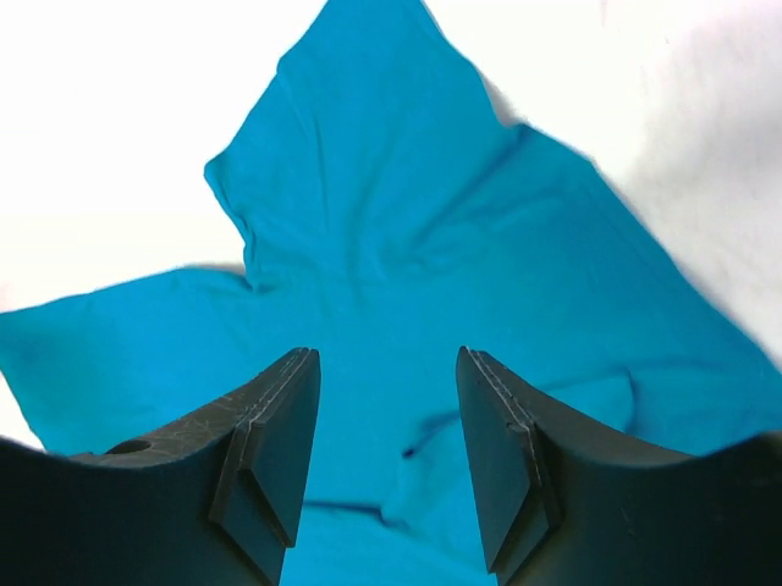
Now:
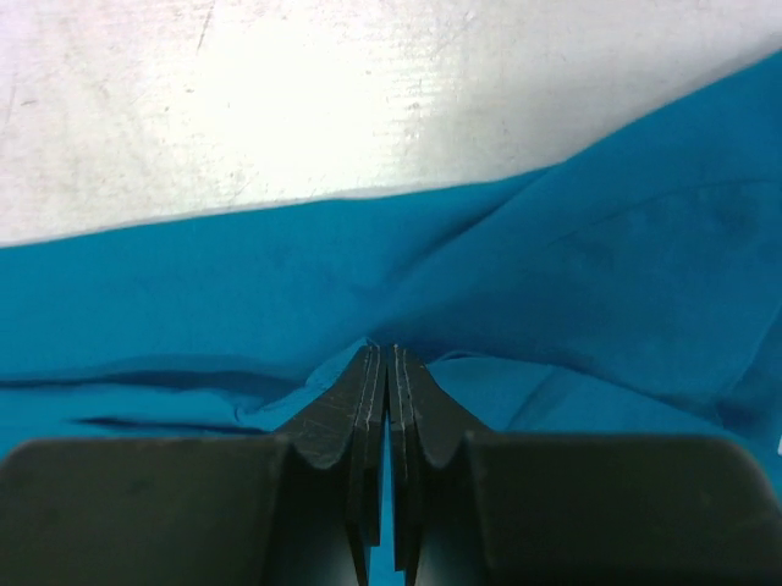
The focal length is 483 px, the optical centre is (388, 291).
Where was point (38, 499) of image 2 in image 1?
on the gripper
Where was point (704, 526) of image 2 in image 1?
on the gripper
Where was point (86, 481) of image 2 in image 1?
on the gripper
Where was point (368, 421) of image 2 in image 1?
on the gripper
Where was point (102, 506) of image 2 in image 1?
on the gripper
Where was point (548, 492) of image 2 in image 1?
on the gripper
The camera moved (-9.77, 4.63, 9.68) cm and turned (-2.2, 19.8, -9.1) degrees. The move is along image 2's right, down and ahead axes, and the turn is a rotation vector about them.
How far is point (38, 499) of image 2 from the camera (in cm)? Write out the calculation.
Match in image 1: it moves with the camera, so can't triangulate
Estimated depth ≈ 3.0 cm
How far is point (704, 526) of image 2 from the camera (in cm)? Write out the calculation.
Match in image 1: it moves with the camera, so can't triangulate
Estimated depth ≈ 2.9 cm
